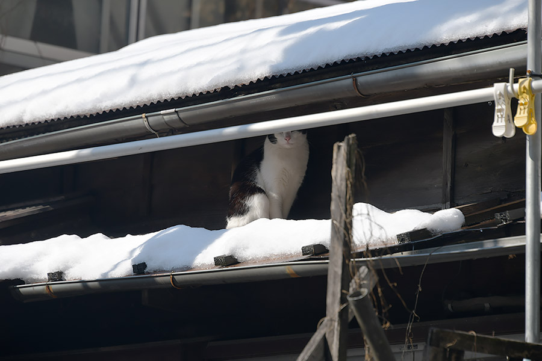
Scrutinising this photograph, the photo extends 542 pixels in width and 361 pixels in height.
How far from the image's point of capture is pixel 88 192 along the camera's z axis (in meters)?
12.0

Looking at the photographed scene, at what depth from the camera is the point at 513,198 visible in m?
8.20

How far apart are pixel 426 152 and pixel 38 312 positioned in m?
3.63

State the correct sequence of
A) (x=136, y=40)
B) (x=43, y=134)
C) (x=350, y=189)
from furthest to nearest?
(x=136, y=40) > (x=43, y=134) > (x=350, y=189)

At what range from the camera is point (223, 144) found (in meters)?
11.1

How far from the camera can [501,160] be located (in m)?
8.48

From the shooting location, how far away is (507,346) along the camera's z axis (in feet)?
17.4

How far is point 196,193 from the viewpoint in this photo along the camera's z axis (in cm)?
1106

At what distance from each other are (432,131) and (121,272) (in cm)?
215

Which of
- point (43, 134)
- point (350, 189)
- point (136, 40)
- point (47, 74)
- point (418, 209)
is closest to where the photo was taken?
point (350, 189)

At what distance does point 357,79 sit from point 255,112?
122cm

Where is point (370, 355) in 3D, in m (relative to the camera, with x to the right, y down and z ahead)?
(0.37, 0.65, 5.37)

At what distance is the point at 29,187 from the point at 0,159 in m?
1.52

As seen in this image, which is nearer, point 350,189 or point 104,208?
point 350,189

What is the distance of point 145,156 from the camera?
11539mm

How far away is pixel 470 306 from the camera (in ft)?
27.0

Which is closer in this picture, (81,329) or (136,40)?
(81,329)

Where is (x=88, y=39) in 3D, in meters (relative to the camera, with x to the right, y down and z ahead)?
(-3.17, -2.46, 25.27)

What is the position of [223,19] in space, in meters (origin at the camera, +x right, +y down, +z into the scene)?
(-0.89, -3.00, 27.05)

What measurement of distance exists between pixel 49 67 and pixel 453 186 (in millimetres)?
8726

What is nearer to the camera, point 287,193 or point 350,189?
point 350,189

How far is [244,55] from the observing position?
379 inches

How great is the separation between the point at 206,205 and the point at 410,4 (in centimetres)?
240
